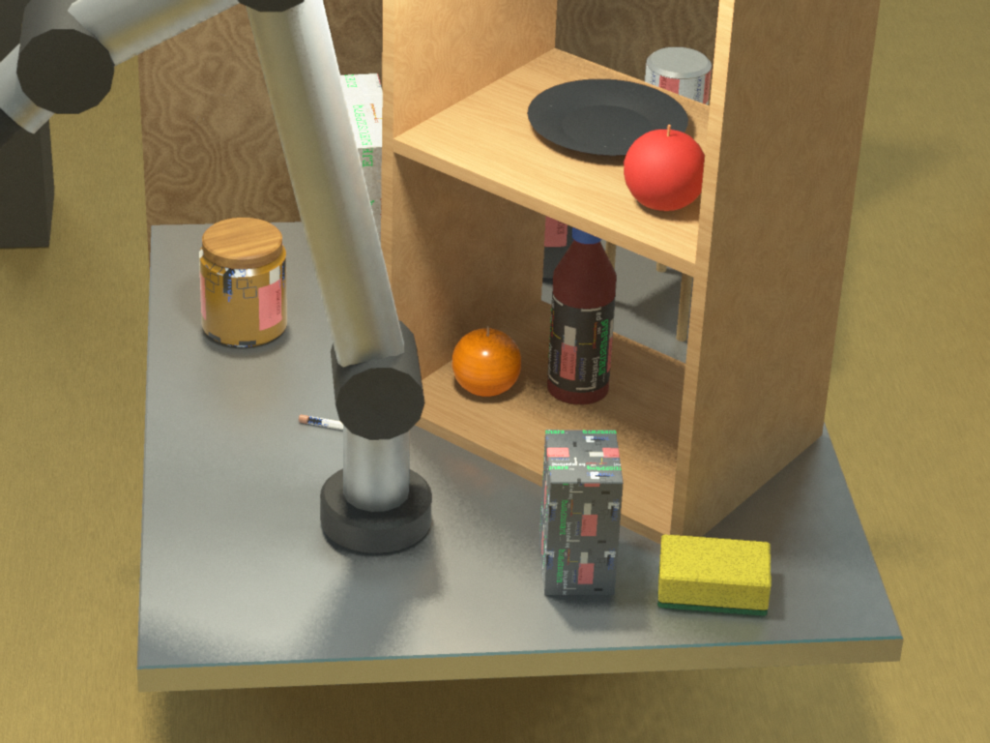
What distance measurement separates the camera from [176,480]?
2.322 meters

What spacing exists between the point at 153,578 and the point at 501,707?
0.858 m

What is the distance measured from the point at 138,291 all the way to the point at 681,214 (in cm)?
171.5

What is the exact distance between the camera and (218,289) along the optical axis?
2475 millimetres

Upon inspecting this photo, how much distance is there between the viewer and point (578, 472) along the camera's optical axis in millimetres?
2139

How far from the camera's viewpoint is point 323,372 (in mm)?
2481

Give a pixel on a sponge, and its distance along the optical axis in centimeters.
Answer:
(714, 575), 217.2 centimeters

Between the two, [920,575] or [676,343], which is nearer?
[676,343]

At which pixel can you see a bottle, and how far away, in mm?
(582, 322), 2370 mm

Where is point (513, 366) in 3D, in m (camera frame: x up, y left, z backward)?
(0.005, -0.019, -2.405)

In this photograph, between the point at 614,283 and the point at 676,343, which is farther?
the point at 676,343

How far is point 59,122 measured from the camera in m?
4.154

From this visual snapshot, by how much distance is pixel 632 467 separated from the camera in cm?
234.1

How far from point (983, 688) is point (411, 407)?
3.805 ft

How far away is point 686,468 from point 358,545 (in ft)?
1.012

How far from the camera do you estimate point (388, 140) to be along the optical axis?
2258mm

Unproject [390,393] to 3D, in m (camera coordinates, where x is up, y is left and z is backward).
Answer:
(-0.019, 0.092, -2.147)

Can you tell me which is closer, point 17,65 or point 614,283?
point 17,65

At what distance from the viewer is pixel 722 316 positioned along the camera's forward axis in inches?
84.15
